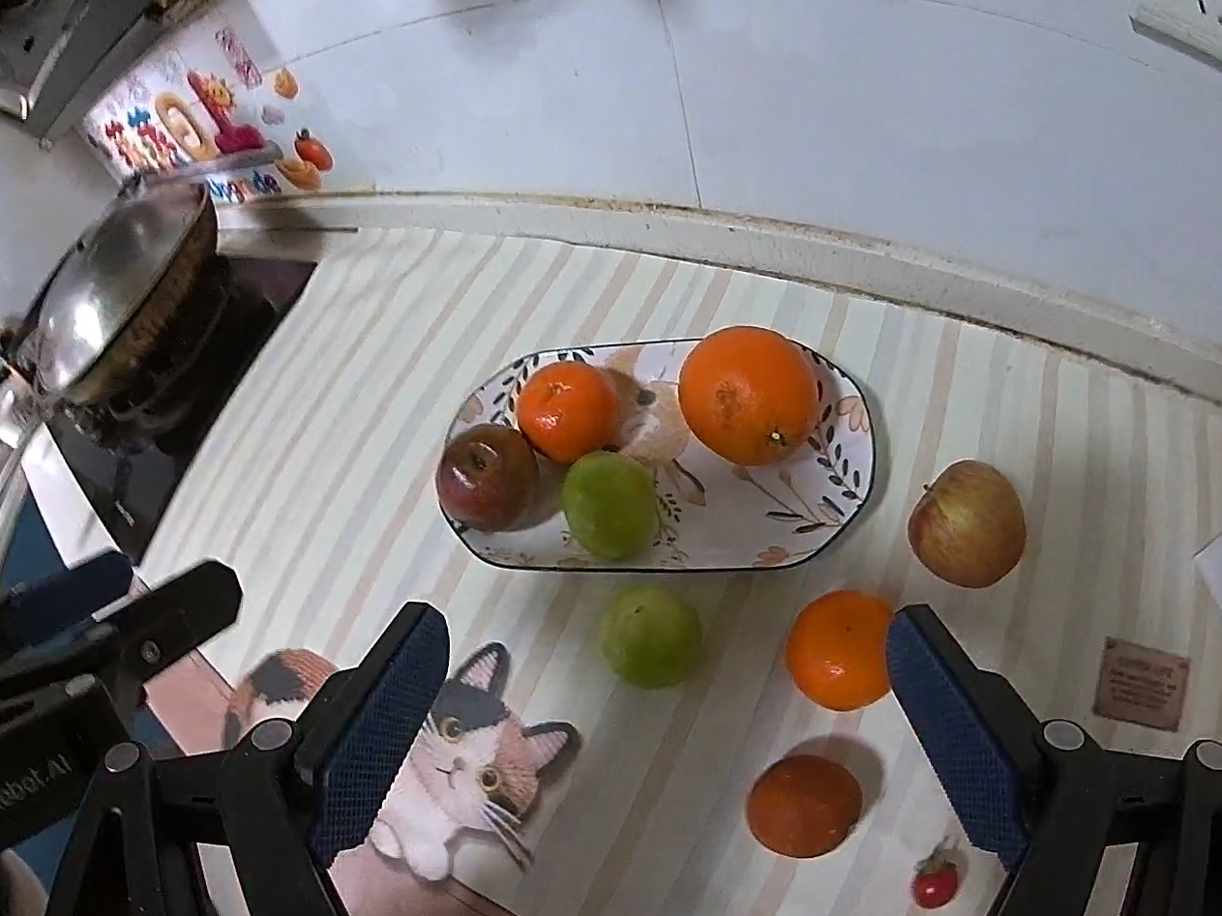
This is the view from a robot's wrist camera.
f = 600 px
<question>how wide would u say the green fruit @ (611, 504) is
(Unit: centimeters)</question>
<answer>5.2 centimeters</answer>
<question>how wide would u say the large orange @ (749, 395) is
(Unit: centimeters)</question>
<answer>7.9 centimeters</answer>
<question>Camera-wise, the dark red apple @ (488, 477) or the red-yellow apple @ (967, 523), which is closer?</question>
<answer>the red-yellow apple</answer>
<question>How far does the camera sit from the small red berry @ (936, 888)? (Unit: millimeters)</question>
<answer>217 millimeters</answer>
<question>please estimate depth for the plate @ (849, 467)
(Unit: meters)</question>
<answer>0.339 meters</answer>
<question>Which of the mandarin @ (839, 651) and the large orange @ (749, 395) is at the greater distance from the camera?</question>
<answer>the large orange</answer>
